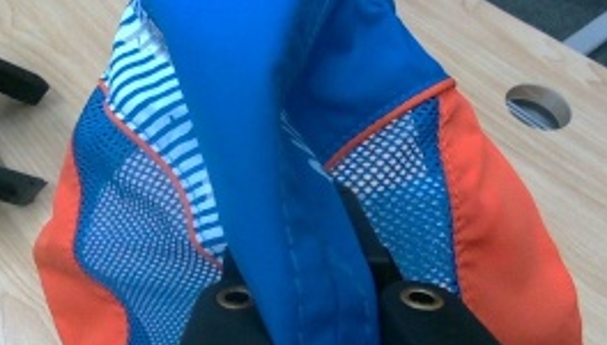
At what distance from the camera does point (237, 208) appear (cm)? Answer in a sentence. Point (237, 208) lies at roughly 7.8 cm from the camera.
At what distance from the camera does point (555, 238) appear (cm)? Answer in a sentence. Point (555, 238) lies at roughly 34.4 cm from the camera.
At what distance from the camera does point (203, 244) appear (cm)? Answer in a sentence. Point (203, 244) lies at roughly 10.4 cm from the camera.
